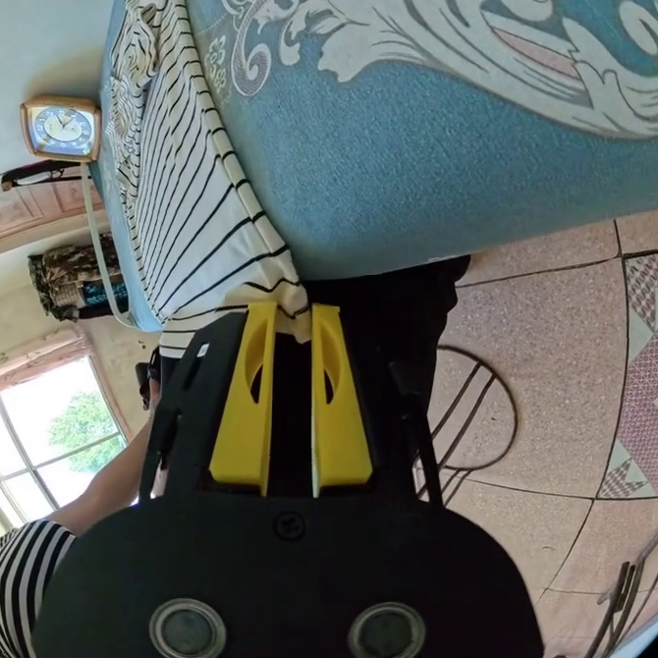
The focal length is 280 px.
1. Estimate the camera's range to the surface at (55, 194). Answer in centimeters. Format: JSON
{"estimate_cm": 120.6}
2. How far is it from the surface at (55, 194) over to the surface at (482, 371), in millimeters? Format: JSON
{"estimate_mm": 2710}
